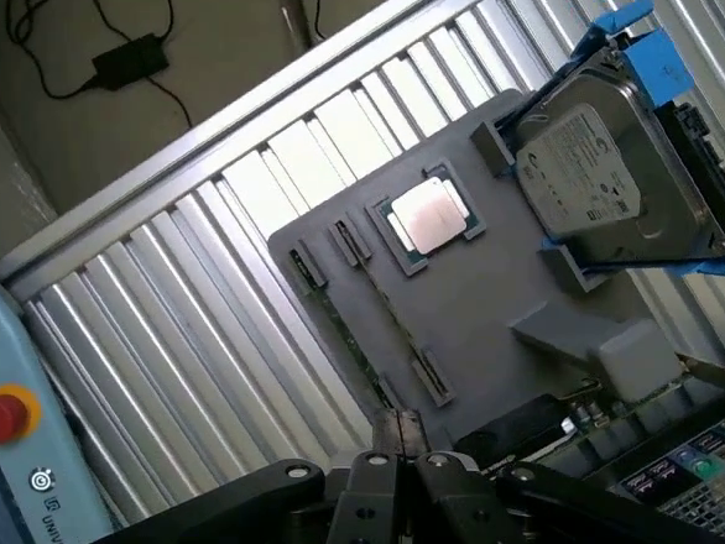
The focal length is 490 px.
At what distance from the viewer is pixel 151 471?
1.155ft

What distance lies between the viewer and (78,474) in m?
0.31

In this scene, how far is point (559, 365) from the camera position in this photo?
1.123ft

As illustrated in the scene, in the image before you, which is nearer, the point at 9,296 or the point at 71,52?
the point at 9,296

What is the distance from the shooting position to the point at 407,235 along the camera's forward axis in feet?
1.08

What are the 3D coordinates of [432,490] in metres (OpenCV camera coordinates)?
(0.014, 0.043, 0.095)

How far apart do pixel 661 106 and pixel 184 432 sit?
0.35 metres

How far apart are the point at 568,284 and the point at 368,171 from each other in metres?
0.16

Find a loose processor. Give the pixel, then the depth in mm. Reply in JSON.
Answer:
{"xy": [428, 216], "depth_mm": 328}

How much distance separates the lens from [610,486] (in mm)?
329

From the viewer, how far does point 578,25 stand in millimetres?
350

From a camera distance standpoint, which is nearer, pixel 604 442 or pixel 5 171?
pixel 604 442

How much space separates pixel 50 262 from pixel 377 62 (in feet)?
0.91

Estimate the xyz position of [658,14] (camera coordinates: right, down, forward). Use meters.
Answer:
(0.211, -0.183, 0.350)

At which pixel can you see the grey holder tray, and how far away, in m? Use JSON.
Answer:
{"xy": [494, 304], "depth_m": 0.342}

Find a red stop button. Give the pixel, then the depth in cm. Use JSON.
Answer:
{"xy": [0, 417], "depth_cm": 29.1}

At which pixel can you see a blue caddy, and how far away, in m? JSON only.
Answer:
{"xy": [660, 69], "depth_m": 0.188}

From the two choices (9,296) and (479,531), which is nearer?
(479,531)

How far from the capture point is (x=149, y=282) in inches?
13.82

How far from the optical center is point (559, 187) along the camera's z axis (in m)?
0.29

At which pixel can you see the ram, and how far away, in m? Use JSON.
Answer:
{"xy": [355, 341], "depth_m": 0.340}

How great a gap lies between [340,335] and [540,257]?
14.9 centimetres
